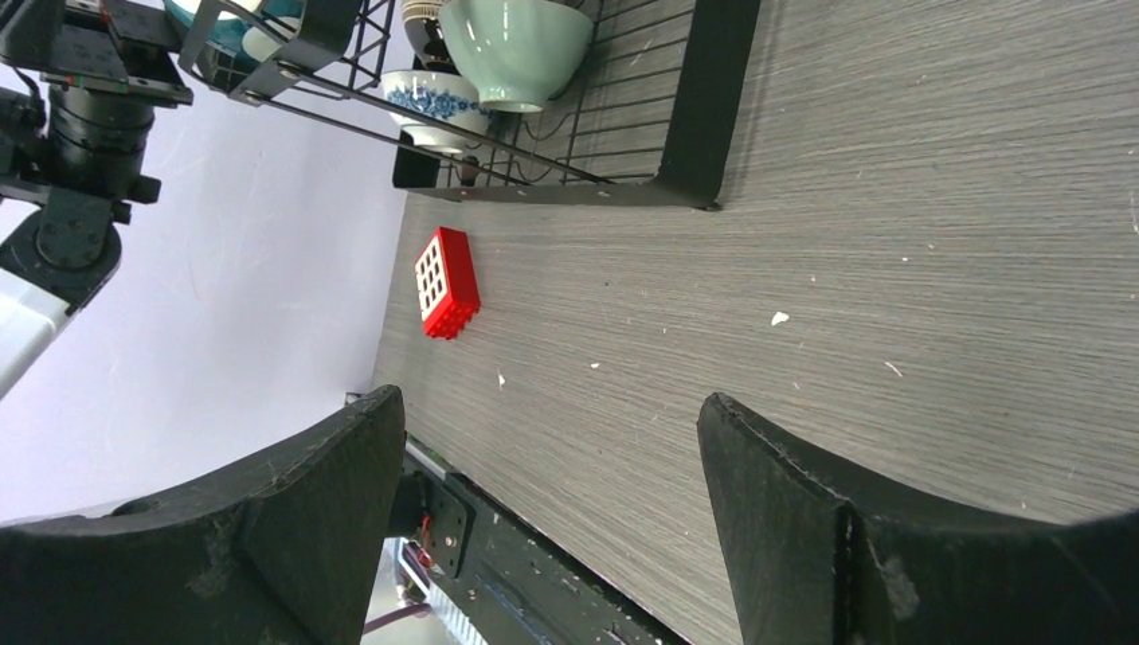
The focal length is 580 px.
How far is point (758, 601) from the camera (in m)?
0.10
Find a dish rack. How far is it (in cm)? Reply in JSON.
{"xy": [626, 141], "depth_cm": 42.6}
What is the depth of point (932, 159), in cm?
26.0
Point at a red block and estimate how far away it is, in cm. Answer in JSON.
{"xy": [449, 303], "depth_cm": 56.0}
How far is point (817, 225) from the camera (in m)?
0.30
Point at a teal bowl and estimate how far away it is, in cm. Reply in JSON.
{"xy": [516, 39], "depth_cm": 40.6}
